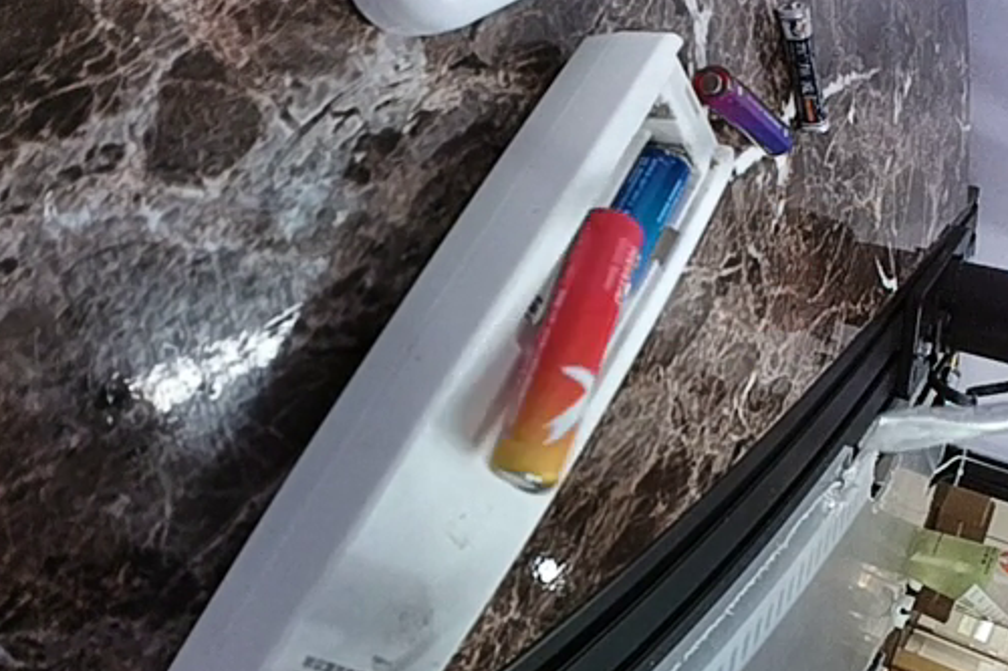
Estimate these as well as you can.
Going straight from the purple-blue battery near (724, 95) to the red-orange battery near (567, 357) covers 0.09 meters.
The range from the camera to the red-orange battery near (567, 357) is 0.09 meters.
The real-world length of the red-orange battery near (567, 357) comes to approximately 0.04 meters.
